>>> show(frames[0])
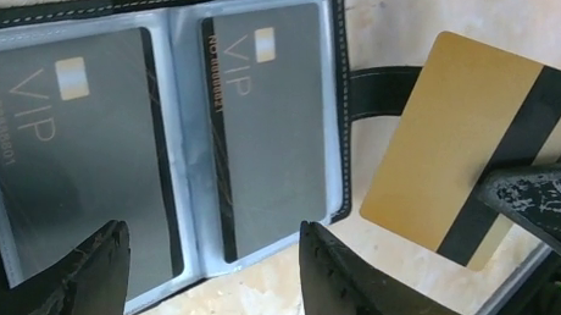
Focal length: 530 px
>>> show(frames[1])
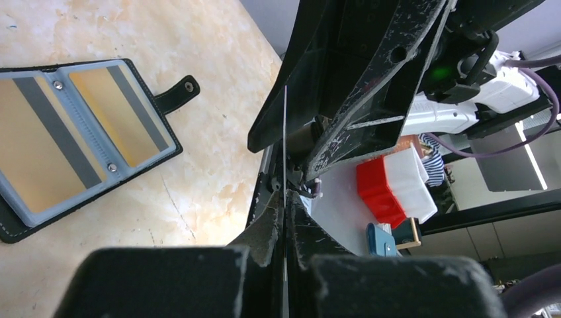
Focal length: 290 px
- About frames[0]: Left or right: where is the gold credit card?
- Right.
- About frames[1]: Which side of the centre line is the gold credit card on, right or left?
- Left.
